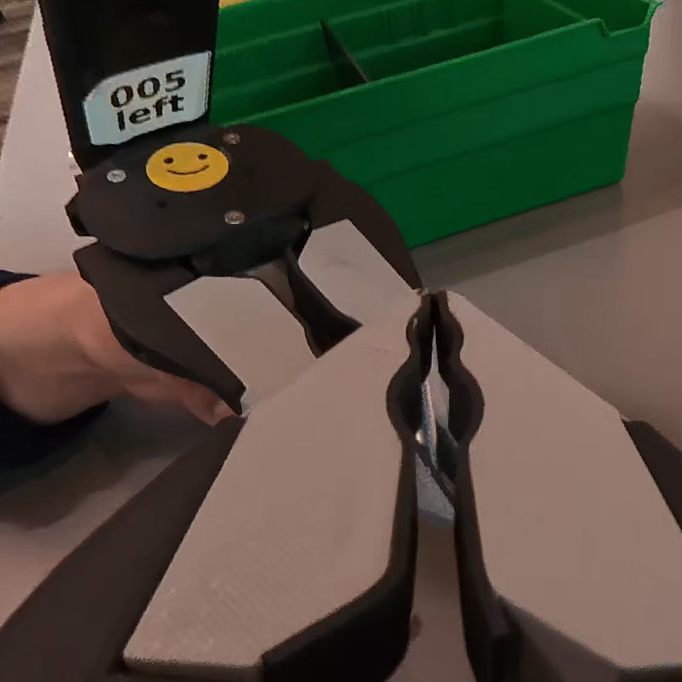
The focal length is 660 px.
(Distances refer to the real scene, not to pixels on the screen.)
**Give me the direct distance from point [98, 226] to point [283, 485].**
About 0.147 m.

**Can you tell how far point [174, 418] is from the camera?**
About 0.332 m.

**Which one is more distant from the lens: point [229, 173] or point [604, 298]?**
Point [604, 298].

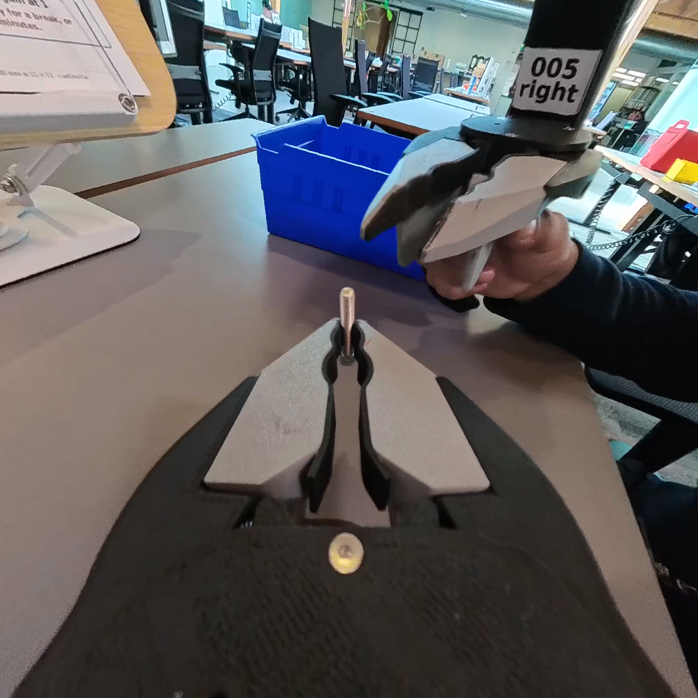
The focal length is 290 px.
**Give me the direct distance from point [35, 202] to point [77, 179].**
About 0.089 m.

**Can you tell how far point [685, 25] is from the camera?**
About 4.580 m.

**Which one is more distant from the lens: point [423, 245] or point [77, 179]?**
Point [77, 179].

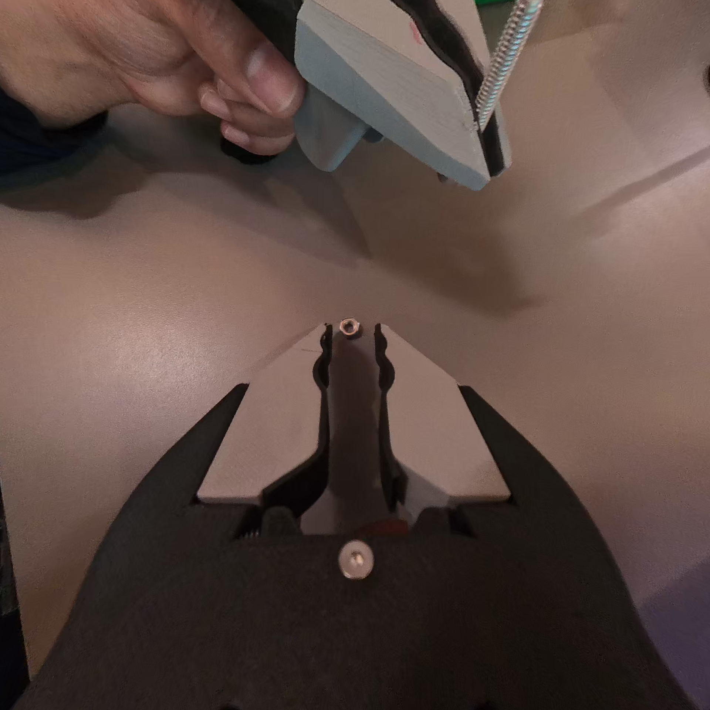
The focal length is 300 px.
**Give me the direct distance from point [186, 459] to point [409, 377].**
About 0.066 m.

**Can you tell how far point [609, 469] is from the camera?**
About 0.152 m.

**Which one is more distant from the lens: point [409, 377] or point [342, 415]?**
Point [342, 415].

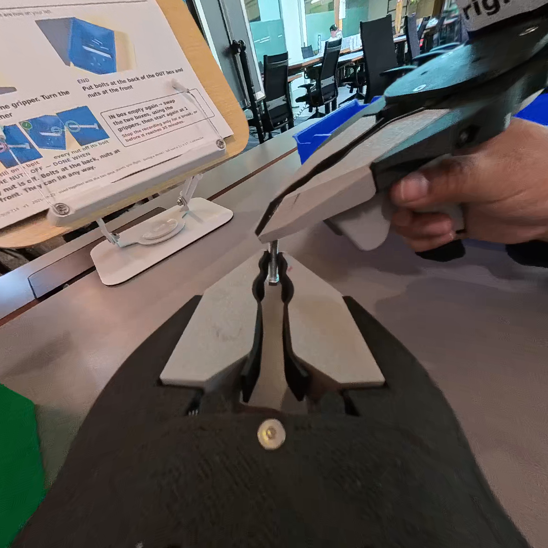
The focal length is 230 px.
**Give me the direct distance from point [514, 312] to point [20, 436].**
About 0.388 m.

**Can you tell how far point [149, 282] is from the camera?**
About 0.310 m.

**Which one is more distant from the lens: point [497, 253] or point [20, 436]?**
Point [497, 253].

